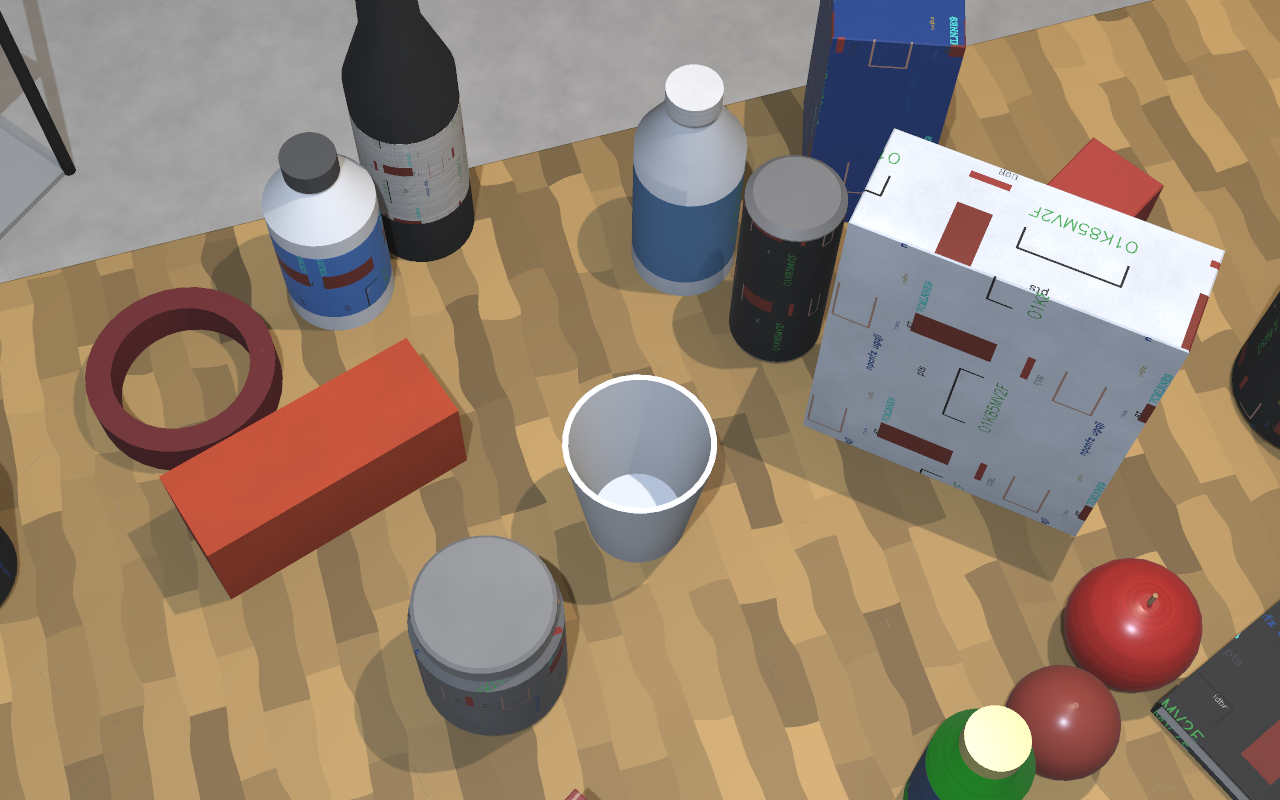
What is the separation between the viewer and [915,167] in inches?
30.59

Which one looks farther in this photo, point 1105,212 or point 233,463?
point 233,463

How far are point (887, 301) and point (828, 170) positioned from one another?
9.5cm

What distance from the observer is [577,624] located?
88.6cm

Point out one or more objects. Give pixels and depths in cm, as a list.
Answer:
- jar (489, 635): 78.1 cm

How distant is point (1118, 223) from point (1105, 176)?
8.39 inches

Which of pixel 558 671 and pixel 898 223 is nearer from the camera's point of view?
pixel 898 223

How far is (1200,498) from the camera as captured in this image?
92.6 cm

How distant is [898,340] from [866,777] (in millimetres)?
222

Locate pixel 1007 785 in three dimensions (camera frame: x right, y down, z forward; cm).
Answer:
(16.5, 17.3, 75.5)

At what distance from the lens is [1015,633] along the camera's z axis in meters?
0.89

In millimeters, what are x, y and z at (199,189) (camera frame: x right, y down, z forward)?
(-549, -262, 2092)

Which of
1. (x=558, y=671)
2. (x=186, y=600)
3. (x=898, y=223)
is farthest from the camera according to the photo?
(x=186, y=600)

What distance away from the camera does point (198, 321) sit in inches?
37.70

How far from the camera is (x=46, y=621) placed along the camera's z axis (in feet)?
2.89

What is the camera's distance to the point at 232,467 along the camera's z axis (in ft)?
2.82

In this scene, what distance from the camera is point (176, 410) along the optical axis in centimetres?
94.1

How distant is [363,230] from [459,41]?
1.37m
